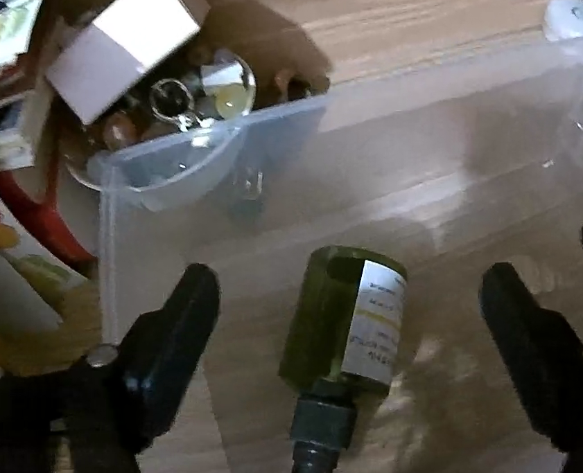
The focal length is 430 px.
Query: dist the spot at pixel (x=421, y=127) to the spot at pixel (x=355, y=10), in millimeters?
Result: approx. 113 mm
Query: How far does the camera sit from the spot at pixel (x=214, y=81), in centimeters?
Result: approx. 19.9 cm
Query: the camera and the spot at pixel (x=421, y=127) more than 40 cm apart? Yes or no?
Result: no
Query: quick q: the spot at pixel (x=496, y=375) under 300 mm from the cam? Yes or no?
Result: yes
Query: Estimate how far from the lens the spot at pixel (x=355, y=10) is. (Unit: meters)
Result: approx. 0.245 m
